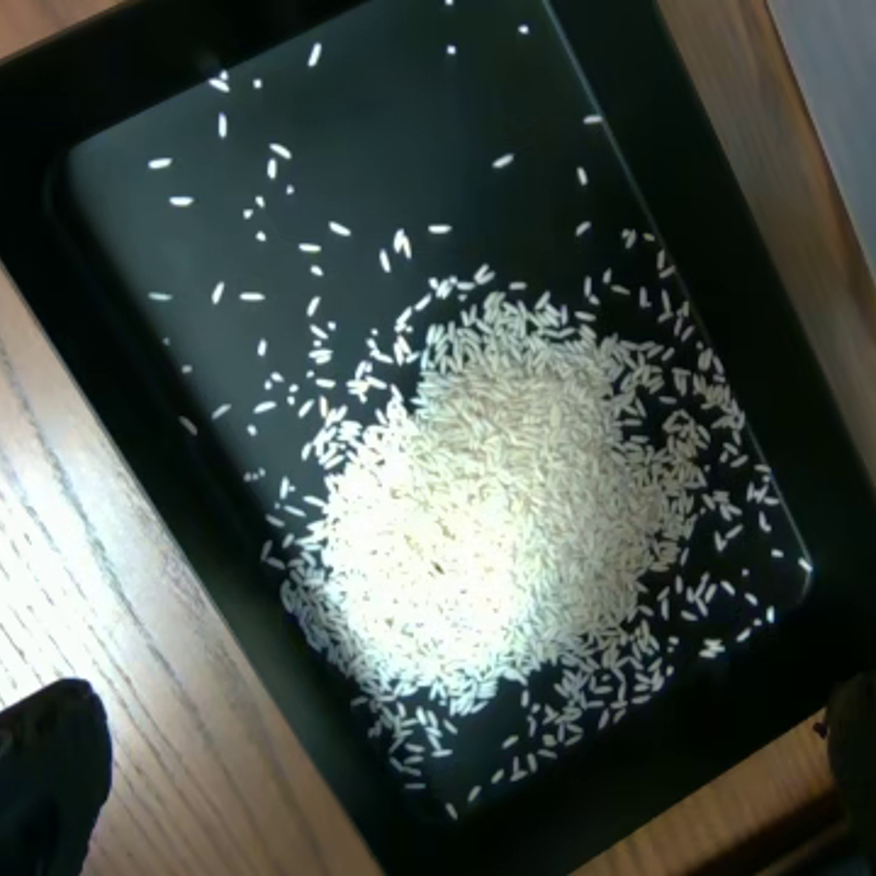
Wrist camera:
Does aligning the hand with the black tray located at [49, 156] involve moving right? no
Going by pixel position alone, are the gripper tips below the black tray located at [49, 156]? yes
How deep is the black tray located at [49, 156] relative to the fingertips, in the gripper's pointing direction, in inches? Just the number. 6.4
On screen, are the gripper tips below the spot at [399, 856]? no
